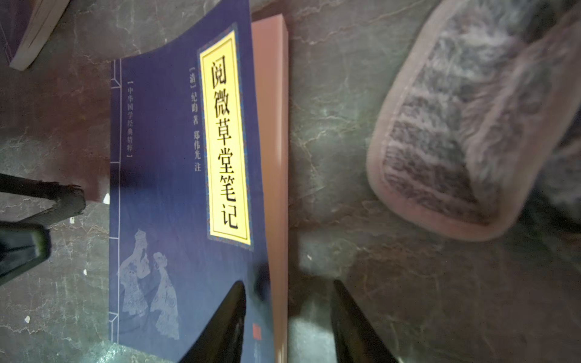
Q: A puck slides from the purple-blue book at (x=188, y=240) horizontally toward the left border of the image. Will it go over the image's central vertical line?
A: no
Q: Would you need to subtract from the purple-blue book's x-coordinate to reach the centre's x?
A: no
